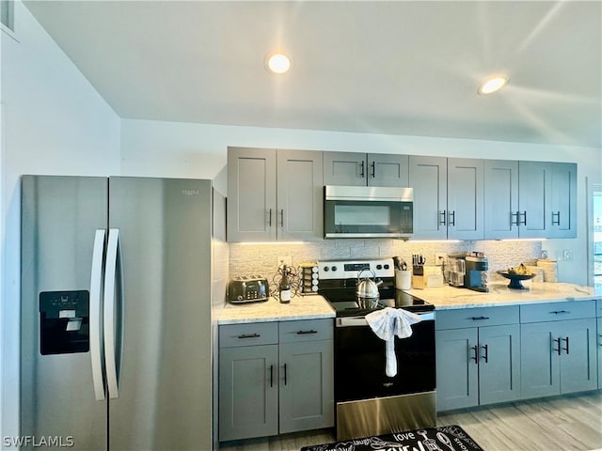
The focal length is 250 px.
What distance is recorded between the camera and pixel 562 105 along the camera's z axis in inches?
80.7

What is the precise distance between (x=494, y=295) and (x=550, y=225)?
1119 millimetres

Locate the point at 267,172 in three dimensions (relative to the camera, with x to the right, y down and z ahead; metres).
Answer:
(-0.28, -0.45, 2.10)

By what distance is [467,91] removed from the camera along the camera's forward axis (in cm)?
181

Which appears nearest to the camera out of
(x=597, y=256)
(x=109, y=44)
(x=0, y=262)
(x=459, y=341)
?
(x=0, y=262)

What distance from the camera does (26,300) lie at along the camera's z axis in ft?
4.05

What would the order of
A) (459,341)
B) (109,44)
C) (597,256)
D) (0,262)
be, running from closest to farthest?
(0,262) < (109,44) < (459,341) < (597,256)

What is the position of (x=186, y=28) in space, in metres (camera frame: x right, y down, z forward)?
(-0.57, -0.98, 1.25)

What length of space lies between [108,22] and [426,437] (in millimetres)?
3166

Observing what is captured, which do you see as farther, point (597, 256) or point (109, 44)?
point (597, 256)

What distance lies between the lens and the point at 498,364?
209 cm

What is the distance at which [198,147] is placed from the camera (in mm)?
2322

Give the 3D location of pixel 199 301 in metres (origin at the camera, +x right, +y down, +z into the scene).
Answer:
(-0.58, 0.44, 1.45)

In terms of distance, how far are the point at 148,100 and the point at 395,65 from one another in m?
1.78

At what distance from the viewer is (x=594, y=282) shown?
9.73ft

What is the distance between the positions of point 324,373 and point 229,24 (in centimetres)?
220

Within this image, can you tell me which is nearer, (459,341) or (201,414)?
(201,414)

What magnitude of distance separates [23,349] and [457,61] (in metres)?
2.80

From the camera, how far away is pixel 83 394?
130 cm

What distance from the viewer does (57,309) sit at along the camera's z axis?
49.5 inches

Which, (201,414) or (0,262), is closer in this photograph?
(0,262)

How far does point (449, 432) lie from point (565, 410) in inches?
46.3

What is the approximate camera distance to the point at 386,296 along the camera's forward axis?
228 cm
